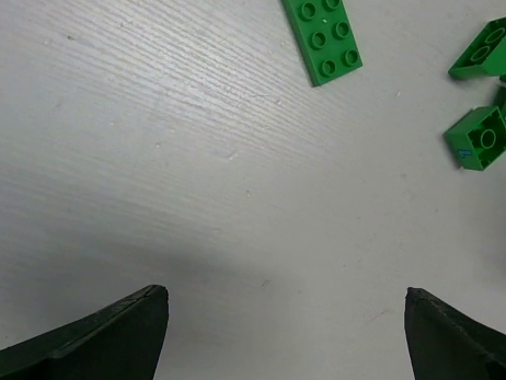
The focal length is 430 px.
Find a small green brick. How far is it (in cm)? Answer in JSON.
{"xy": [479, 139], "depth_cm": 29.0}
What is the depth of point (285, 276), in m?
0.287
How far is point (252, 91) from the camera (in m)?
0.250
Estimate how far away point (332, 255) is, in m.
0.296
